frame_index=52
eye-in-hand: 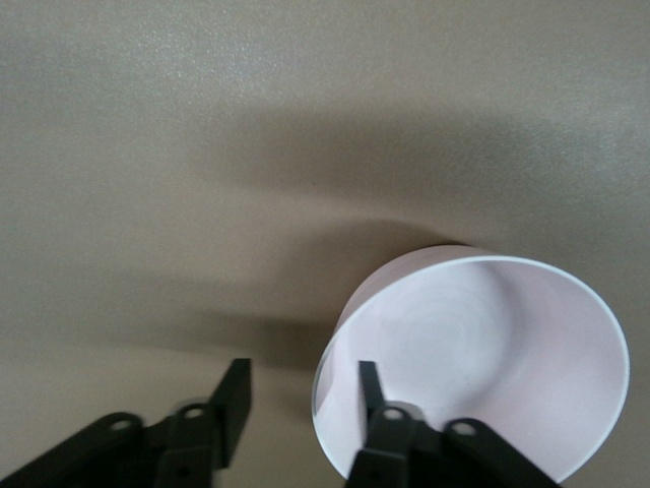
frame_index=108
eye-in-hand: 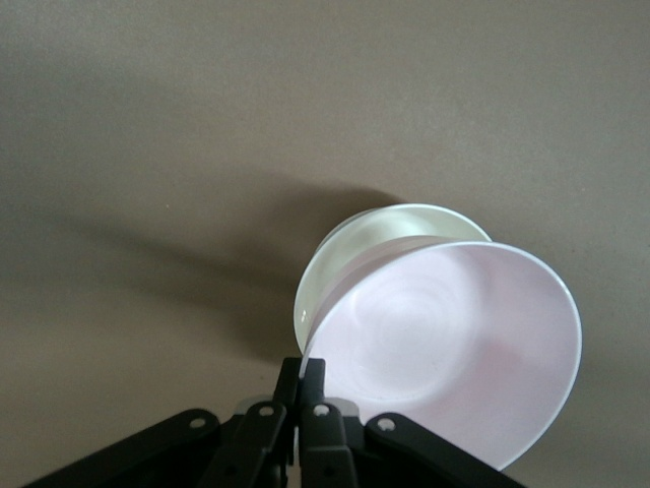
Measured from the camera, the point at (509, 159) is twenty-four centimetres away.
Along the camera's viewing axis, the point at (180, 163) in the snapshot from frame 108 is twenty-one centimetres out.
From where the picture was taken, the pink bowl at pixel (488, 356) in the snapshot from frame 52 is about nineteen centimetres away.
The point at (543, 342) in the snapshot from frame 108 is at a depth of seventeen centimetres.
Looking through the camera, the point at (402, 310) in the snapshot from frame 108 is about nineteen centimetres away.
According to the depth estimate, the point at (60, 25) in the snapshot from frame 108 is nineteen centimetres from the camera.
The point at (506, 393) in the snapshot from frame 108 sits nineteen centimetres from the camera.
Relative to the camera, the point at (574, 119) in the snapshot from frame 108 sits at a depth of twenty-four centimetres.
